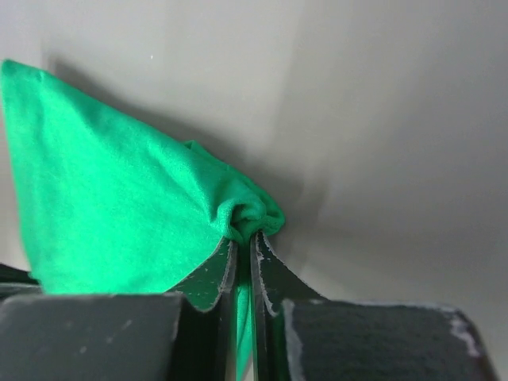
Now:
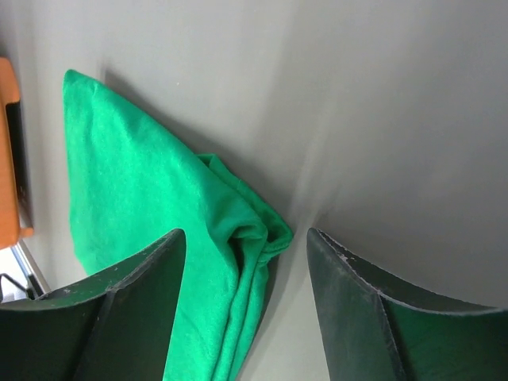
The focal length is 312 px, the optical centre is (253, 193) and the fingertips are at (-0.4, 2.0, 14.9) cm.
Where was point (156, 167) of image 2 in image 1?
[130, 160]
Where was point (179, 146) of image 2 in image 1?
[155, 132]
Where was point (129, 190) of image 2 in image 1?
[95, 192]
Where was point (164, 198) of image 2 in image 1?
[144, 193]
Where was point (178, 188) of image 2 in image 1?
[162, 178]
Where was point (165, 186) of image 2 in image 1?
[144, 179]
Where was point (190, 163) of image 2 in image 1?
[173, 147]
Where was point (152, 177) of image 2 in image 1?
[125, 172]
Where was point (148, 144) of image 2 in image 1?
[115, 134]
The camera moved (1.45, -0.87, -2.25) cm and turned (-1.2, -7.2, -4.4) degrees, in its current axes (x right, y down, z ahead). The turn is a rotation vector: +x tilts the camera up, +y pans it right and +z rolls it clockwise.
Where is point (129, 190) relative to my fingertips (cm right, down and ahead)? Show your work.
In image 1: (95, 192)
Lens distortion: small
Without the rotation = (95, 192) rotated by (1.2, 7.2, 4.4) degrees = (142, 176)
Shift in y = 176 − 190 = -14 px
Pixels from centre = 176 − 193 = -17 px
Depth = (focal length × move down − pixels from centre × move ahead) / shift = (312 × (-0.87) − (-17) × (-2.25)) / (-14) = (-271.44 − 38.25) / (-14) = -309.69 / (-14) = 22.1 cm
Right of the camera = (x − centre x) × depth / focal length = (129 − 253) × 22.1 / 312 = -8.8 cm
Down from the camera = (y − centre y) × depth / focal length = (190 − 193) × 22.1 / 312 = -0.2 cm
Offset = (right, down, depth) − fingertips = (-8.8, -0.2, 22.1) − (-0.4, 2.0, 14.9) = (-8.4, -2.2, 7.2) cm
If I closed now, would that point be between the fingertips? no
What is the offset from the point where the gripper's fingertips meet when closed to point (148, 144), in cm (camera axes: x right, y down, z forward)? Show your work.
In image 1: (115, 134)
Lens distortion: small
Without the rotation = (115, 134) rotated by (1.2, 7.2, 4.4) degrees = (164, 121)
Shift in y = 121 − 144 = -23 px
Pixels from centre = 121 − 193 = -72 px
Depth = (focal length × move down − pixels from centre × move ahead) / shift = (312 × (-0.87) − (-72) × (-2.25)) / (-23) = (-271.44 − 162) / (-23) = -433.44 / (-23) = 18.8 cm
Right of the camera = (x − centre x) × depth / focal length = (148 − 253) × 18.8 / 312 = -6.3 cm
Down from the camera = (y − centre y) × depth / focal length = (144 − 193) × 18.8 / 312 = -3.0 cm
Offset = (right, down, depth) − fingertips = (-6.3, -3.0, 18.8) − (-0.4, 2.0, 14.9) = (-5.9, -5.0, 3.9) cm
If I closed now, would that point be between the fingertips? no
